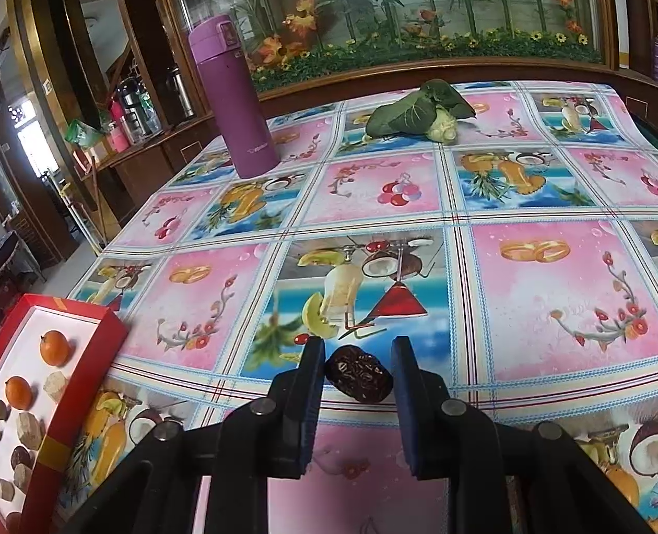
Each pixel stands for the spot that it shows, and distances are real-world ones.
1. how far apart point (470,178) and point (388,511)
About 28.1 cm.
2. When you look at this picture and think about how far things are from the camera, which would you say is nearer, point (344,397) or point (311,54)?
Point (344,397), I think.
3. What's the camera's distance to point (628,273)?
I'd say 14.8 cm.
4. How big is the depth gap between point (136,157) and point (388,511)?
124.2 cm, approximately.
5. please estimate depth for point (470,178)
Its depth is about 28.0 cm.
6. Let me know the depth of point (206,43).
It's about 29.6 cm away.
